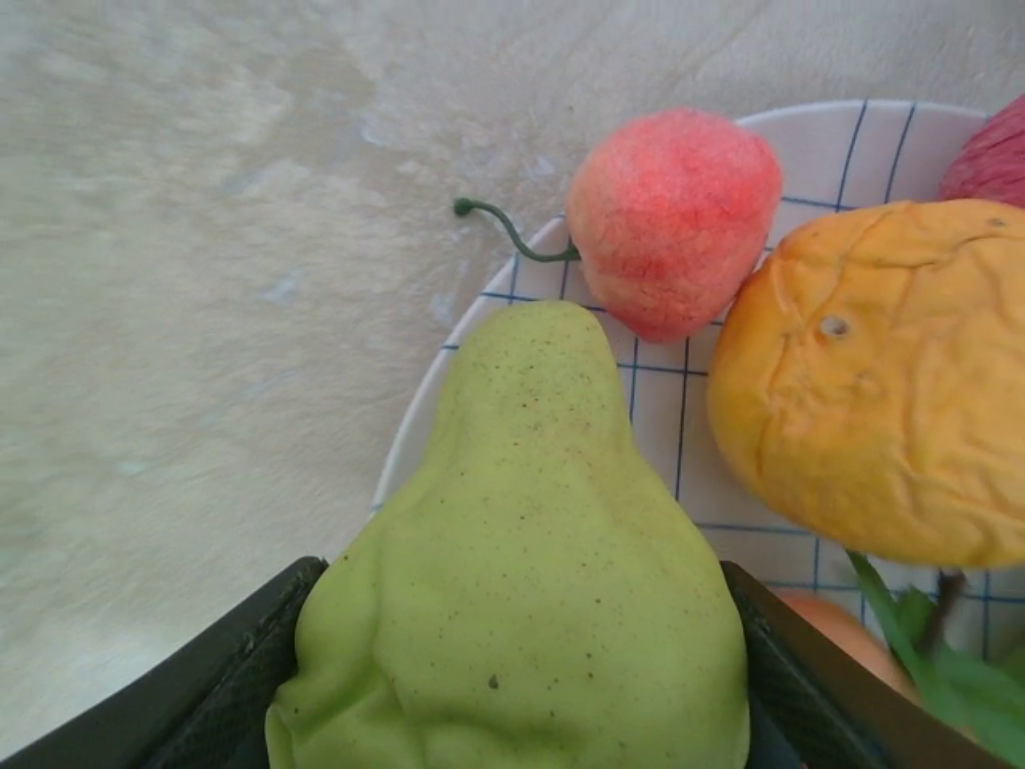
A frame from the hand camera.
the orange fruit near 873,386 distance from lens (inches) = 3.8
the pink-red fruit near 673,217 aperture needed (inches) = 1.5
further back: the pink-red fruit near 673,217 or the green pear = pink-red fruit
